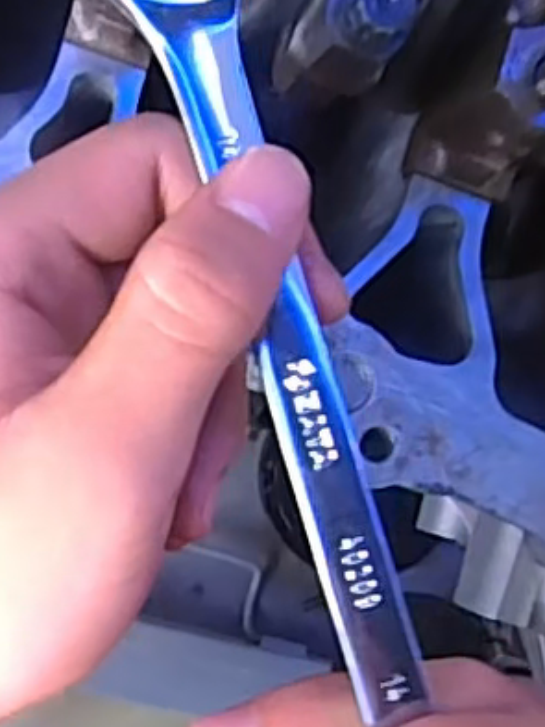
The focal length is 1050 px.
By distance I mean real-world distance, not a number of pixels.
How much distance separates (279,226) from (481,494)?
0.117 meters

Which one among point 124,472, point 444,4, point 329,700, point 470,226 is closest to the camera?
point 124,472

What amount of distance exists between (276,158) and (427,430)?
10.4 cm

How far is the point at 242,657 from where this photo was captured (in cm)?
75.4

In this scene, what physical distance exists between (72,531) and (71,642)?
0.072 feet

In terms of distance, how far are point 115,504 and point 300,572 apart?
0.641 m

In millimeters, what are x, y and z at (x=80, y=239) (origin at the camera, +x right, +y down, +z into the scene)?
(-31, -20, 172)

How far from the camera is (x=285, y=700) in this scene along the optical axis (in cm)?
17.8

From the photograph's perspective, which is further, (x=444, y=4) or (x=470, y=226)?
(x=470, y=226)

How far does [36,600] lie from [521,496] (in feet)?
0.469

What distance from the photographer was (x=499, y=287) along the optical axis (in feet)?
1.209

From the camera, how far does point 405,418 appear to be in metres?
0.255

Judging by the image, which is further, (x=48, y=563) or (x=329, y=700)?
(x=329, y=700)

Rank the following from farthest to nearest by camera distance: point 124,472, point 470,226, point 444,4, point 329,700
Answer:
point 470,226 > point 444,4 > point 329,700 > point 124,472

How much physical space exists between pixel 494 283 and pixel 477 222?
112 millimetres

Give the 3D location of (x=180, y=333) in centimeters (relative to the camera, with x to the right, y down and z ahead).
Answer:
(-1.4, -0.4, 15.6)

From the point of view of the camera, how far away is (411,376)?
25.7 centimetres

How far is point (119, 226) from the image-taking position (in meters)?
0.174

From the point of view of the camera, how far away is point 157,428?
0.157 metres

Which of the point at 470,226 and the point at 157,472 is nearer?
the point at 157,472

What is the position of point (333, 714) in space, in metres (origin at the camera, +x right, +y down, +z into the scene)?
(0.010, 0.059, 0.174)

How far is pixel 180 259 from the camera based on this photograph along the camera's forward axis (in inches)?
6.20

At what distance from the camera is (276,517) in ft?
2.444
